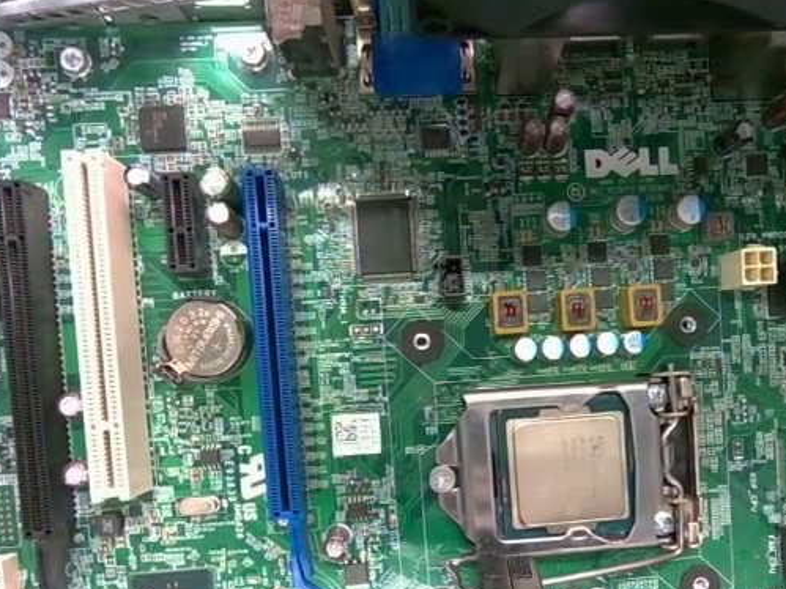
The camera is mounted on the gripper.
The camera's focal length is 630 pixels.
As a diptych made by cutting this image in two, which panel omits the cpu, left or right?
Answer:
Left.
If a pan meant to centre the cpu went the right way but far too far, which edge of the view would the cpu drift toward, right or left?
Answer:
Left.
